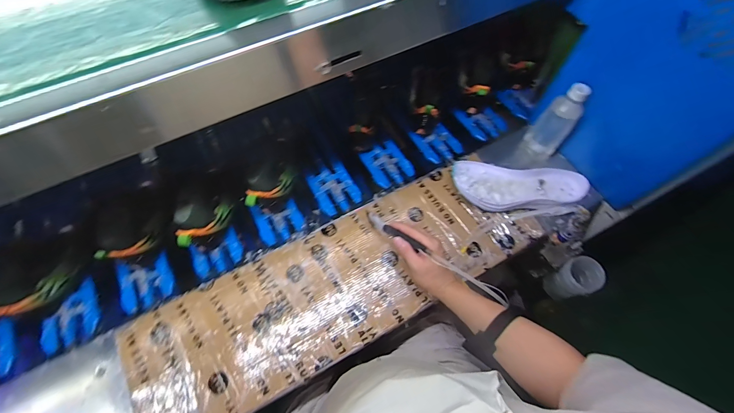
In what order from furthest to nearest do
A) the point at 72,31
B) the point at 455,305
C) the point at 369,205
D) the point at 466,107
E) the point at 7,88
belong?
the point at 466,107, the point at 369,205, the point at 455,305, the point at 72,31, the point at 7,88

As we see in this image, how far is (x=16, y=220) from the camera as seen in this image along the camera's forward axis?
0.718m

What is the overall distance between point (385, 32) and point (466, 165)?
45.1 centimetres

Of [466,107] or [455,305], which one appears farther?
[466,107]

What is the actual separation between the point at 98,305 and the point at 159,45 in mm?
564

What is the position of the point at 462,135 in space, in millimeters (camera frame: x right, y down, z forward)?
(257, -191, 886)

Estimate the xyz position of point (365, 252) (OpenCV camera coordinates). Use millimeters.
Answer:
(-2, 91, 647)

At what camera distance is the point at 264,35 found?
0.421 meters

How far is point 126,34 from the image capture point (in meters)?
0.360

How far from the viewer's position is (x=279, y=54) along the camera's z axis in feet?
2.973

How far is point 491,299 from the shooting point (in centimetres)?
54.2

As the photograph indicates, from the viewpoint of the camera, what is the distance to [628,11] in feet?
1.892

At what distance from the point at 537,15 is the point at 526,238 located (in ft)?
1.627

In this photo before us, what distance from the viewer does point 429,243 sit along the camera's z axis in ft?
1.876

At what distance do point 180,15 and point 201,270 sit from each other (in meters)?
0.465

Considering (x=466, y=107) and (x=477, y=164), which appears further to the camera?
(x=466, y=107)

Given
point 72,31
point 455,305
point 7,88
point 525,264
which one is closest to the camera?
point 7,88

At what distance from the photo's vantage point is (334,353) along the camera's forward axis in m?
0.568

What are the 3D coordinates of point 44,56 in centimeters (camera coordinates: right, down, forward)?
(-33.8, -15.7, 34.5)

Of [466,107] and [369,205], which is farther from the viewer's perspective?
[466,107]

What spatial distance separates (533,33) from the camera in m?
0.774

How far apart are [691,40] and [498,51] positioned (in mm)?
479

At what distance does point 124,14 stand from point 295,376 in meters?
0.556
